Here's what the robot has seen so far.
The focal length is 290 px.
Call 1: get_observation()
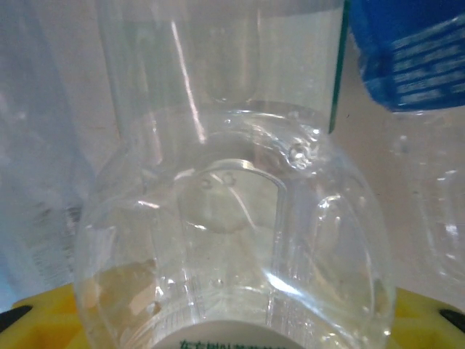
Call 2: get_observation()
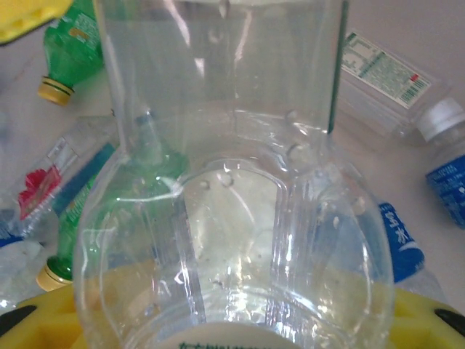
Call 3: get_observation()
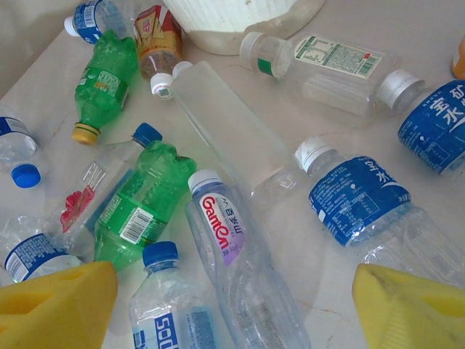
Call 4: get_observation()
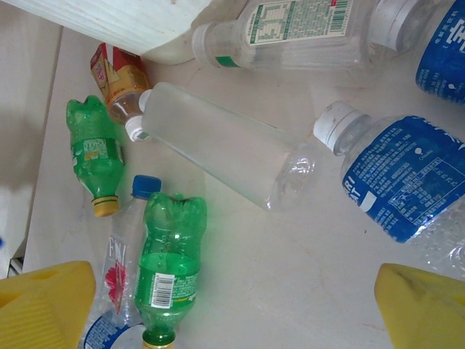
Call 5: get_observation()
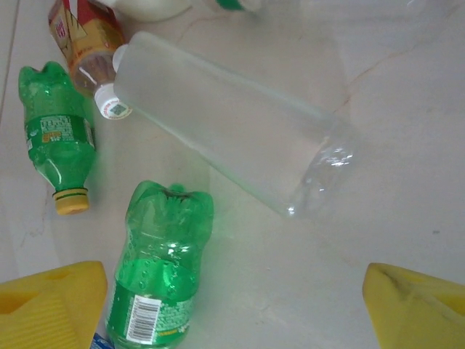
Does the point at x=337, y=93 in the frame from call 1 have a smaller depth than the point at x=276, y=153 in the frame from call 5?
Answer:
yes
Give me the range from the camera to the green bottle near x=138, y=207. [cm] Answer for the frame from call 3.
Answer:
26.7cm
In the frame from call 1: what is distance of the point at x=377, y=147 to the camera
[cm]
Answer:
11.9cm
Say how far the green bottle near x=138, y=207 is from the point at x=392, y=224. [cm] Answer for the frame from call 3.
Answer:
20.9cm
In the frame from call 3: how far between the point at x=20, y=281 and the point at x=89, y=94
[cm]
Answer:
22.4cm
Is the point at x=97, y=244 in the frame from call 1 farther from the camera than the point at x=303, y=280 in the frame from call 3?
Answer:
no
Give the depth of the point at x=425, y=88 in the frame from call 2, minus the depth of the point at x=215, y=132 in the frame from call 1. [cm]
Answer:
8.1cm
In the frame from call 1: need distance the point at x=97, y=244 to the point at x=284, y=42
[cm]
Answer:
11.4cm
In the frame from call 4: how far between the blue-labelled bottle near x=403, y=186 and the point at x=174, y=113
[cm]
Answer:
19.1cm
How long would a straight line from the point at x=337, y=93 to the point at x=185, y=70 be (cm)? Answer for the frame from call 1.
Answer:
5.9cm
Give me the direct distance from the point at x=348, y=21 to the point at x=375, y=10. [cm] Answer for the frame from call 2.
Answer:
2.8cm
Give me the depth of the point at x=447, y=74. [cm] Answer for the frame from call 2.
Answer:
25.6cm
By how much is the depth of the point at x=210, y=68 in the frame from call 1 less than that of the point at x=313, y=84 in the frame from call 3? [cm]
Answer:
16.2cm
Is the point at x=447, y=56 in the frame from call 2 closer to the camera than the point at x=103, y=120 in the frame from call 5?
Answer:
yes
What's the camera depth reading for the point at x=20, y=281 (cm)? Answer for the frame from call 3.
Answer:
27.9cm
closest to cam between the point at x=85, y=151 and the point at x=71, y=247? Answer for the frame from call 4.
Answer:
the point at x=85, y=151
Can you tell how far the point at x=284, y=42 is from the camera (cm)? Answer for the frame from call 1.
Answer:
10.5cm
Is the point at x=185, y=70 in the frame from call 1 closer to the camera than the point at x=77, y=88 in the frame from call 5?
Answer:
yes
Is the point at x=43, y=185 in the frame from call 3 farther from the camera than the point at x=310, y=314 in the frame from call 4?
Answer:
yes
